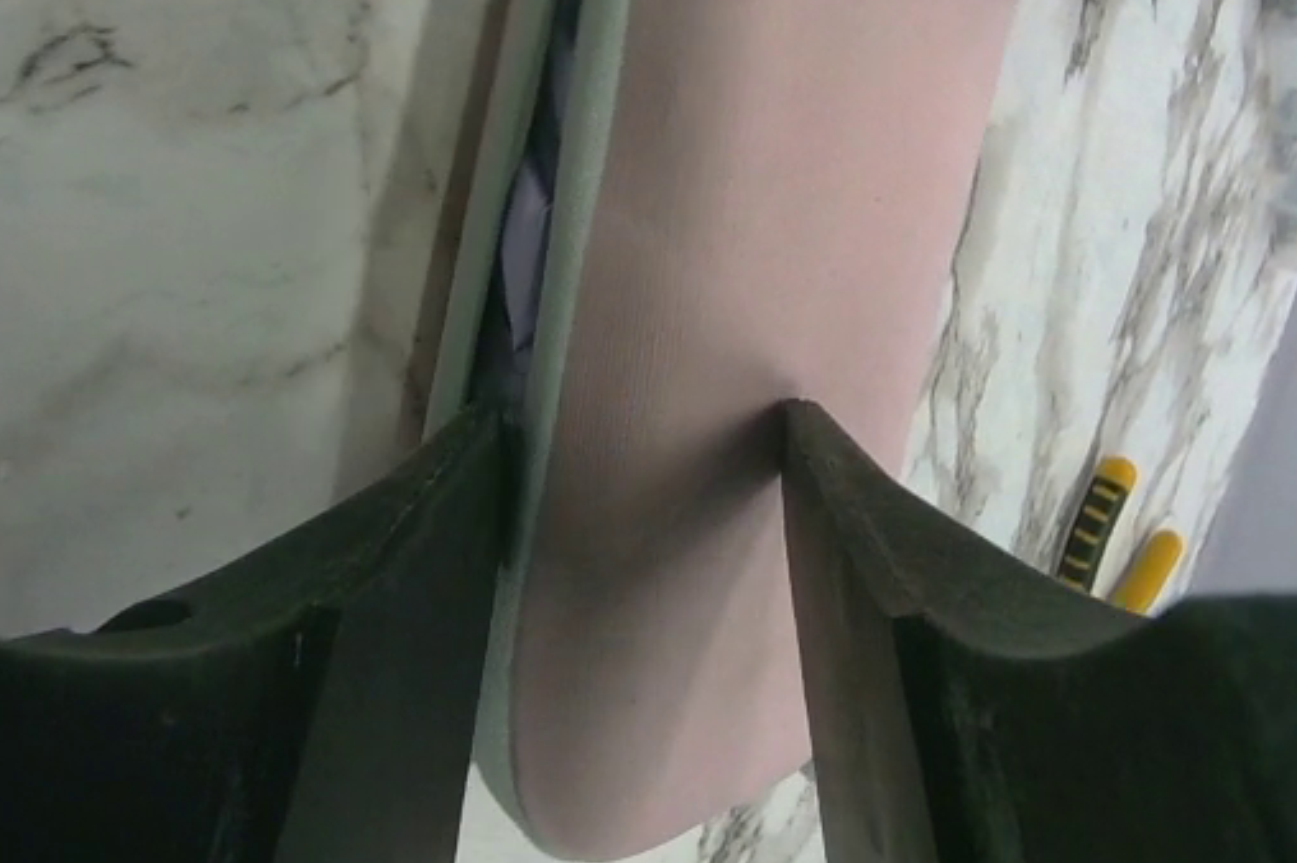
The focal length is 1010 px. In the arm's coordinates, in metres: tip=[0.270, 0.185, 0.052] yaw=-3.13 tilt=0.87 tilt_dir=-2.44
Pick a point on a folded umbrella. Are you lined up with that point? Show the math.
Folded umbrella: at (754, 62)
Spot straight below the gripper: (642, 428)
Offset right in the picture ≈ 0.015 m
Offset up in the picture ≈ 0.053 m
Picture right, in the arm's axes = (cos(yaw), sin(yaw)) = (cos(-3.13), sin(-3.13)) = (-1.000, -0.012)
Picture up, in the arm's axes = (-sin(yaw), cos(yaw)) = (0.012, -1.000)
Move = offset right × picture right + offset up × picture up = 0.015 × (-1.000, -0.012) + 0.053 × (0.012, -1.000) = (-0.014, -0.053) m
Goal = tip + move = (0.270, 0.185) + (-0.014, -0.053) = (0.256, 0.132) m
Distance to move = √((-0.014)² + (-0.053)²) = 0.055 m
Lined up (within 0.02 m)? 0.055 ≥ 0.02, so no
